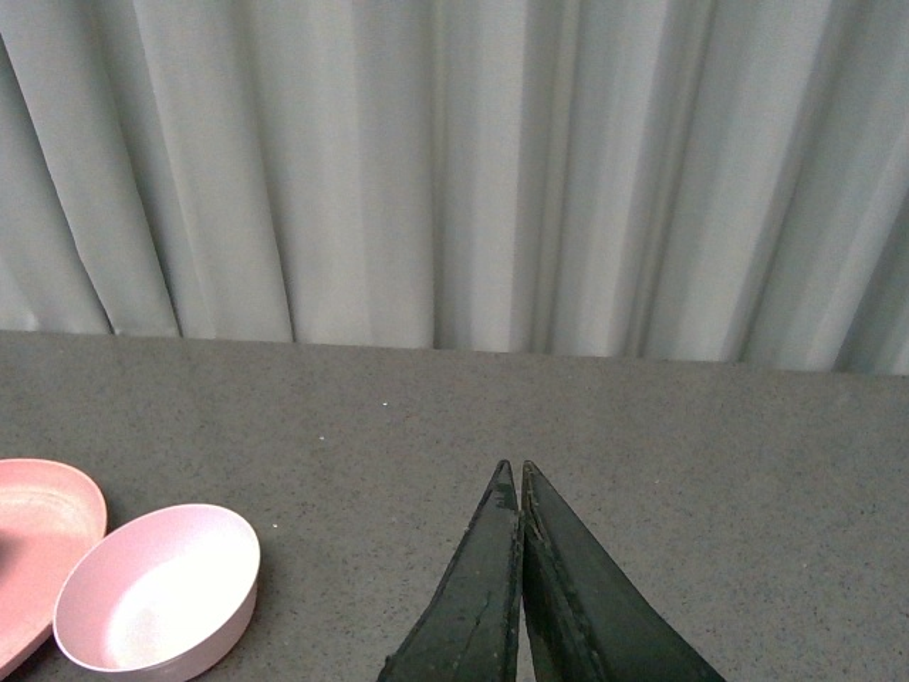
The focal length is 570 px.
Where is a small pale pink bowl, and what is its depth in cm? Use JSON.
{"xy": [156, 604], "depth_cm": 38.5}
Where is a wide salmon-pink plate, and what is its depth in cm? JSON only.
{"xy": [51, 505], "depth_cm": 46.5}
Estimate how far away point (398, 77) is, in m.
0.54
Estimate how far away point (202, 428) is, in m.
0.56
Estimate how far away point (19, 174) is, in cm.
59.4
